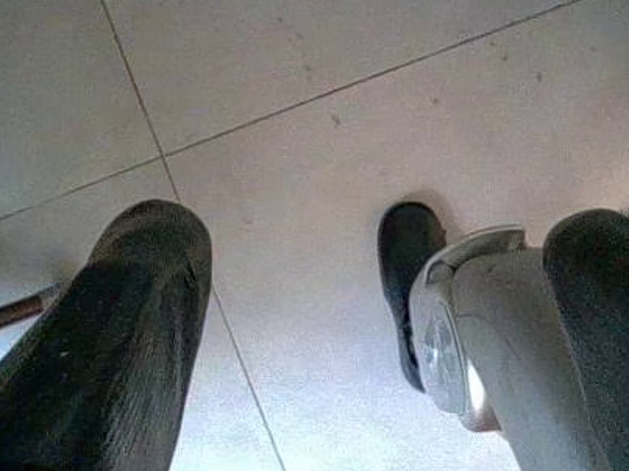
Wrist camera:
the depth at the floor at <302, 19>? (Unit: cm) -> 61 cm
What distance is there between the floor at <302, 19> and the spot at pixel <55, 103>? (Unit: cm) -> 26 cm
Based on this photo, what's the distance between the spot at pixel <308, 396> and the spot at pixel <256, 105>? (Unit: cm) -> 30 cm
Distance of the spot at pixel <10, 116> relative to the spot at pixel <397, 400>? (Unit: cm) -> 48 cm
